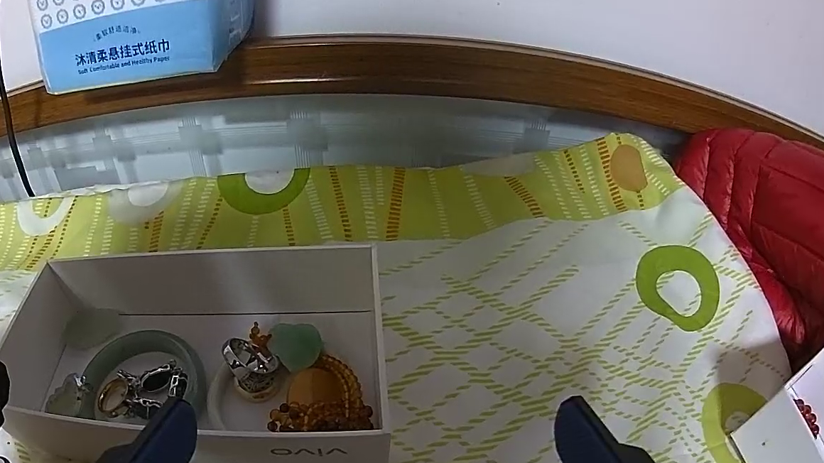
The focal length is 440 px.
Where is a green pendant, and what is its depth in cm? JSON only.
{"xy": [301, 345], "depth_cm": 19.6}
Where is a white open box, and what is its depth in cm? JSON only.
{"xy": [301, 451], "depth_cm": 14.3}
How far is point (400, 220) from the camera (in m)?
0.277
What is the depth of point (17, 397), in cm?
15.3
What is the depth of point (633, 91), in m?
0.269
